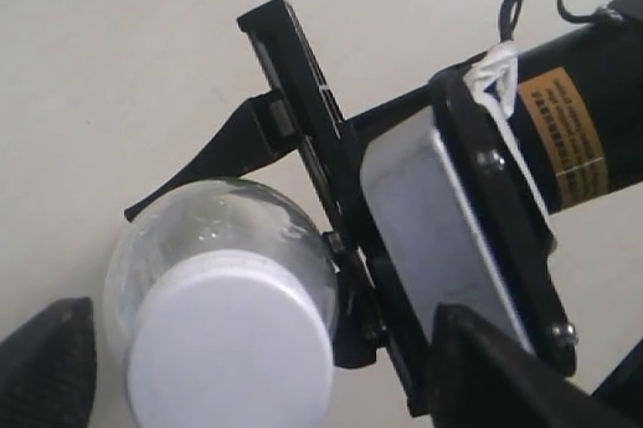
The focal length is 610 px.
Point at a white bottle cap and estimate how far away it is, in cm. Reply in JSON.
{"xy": [231, 370], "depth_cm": 10.5}
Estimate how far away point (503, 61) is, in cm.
17.4
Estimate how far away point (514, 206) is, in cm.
13.6
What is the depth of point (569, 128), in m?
0.179
